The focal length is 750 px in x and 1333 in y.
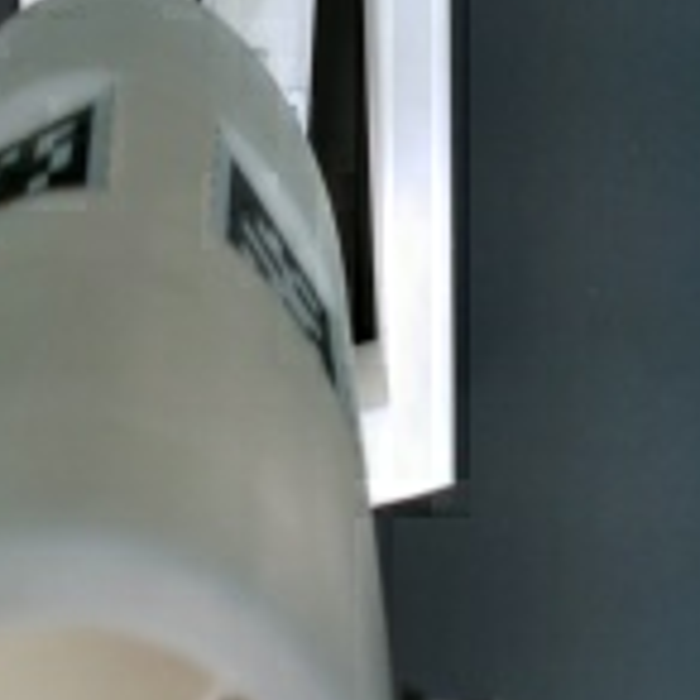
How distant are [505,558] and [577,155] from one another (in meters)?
0.090

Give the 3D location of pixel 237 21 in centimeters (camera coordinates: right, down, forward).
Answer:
(-3.2, -5.3, 21.5)

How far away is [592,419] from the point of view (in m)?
0.283

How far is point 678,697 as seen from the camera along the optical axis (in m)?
0.317

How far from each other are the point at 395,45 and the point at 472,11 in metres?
0.045

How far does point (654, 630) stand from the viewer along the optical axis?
30.8 cm

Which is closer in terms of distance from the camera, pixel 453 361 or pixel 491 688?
pixel 453 361

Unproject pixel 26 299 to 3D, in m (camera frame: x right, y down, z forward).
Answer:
(-0.029, -0.003, 0.067)

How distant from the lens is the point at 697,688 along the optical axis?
0.317m

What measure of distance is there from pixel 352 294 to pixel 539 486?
0.085 meters

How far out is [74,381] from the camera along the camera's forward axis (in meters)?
0.064

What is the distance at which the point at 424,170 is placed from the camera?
0.724 ft

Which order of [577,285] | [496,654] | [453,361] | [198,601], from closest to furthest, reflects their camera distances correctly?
1. [198,601]
2. [453,361]
3. [577,285]
4. [496,654]

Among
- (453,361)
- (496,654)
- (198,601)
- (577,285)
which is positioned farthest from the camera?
(496,654)

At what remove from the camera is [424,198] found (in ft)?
0.731

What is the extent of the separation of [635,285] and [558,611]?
0.078 m

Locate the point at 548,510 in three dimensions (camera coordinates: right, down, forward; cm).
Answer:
(7.5, 3.4, 29.0)

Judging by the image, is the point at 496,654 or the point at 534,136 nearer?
the point at 534,136

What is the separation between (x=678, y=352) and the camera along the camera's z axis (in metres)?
0.282

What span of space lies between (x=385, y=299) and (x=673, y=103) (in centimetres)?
11.0

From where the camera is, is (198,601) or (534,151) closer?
(198,601)

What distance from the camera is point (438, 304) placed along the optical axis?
231 millimetres
